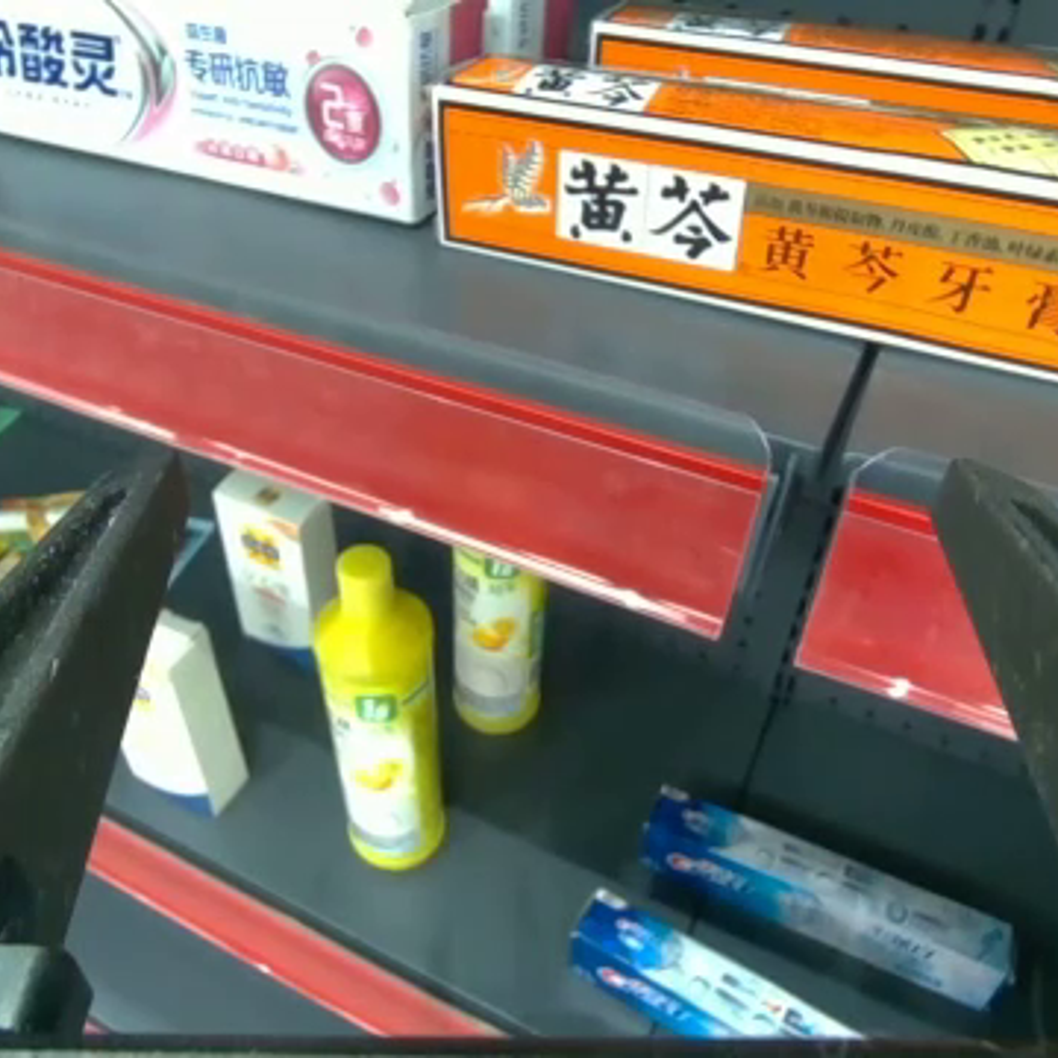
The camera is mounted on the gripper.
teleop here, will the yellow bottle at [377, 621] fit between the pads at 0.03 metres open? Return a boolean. false
